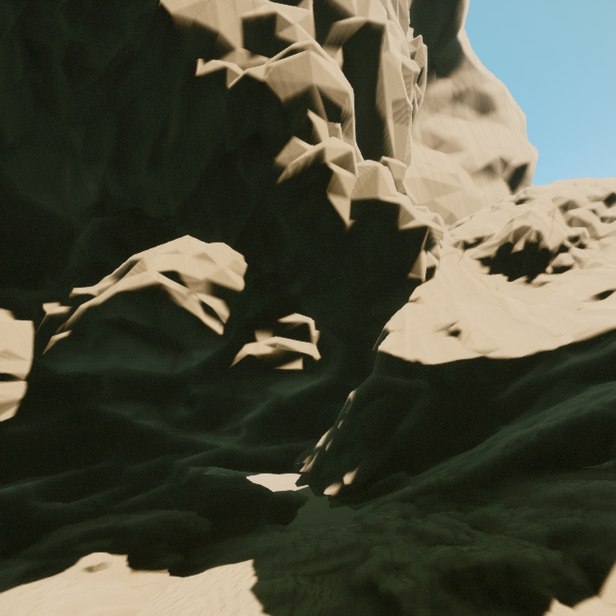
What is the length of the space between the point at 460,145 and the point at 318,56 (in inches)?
583

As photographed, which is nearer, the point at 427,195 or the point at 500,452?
the point at 500,452

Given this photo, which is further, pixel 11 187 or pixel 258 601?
pixel 11 187

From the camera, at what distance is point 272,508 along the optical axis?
16141mm

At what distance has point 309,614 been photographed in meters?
7.99

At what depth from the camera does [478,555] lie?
8555mm

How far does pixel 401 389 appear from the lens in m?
9.42

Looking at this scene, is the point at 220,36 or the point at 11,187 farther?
the point at 11,187

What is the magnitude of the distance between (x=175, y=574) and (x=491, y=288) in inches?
626

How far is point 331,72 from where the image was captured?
483 inches

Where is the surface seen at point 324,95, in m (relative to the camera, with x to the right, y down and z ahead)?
(0.67, -8.45, 12.27)

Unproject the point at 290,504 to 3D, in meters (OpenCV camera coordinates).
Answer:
(-0.96, 10.59, 16.58)

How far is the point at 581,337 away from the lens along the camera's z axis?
20.7 feet

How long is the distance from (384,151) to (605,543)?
17.0m

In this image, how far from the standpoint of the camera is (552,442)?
14.0 metres

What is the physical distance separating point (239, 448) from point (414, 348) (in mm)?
11850

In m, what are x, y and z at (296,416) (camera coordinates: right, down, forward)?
(-0.48, 4.71, 13.40)

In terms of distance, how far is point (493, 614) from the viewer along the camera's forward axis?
720 cm

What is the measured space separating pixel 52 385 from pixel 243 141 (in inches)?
450

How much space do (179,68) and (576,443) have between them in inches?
884

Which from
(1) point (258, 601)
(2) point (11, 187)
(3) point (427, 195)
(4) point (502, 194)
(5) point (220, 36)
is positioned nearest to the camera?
(1) point (258, 601)

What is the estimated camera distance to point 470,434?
297 inches

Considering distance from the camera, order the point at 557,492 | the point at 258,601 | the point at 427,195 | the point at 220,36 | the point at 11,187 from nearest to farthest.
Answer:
the point at 258,601 < the point at 557,492 < the point at 220,36 < the point at 11,187 < the point at 427,195
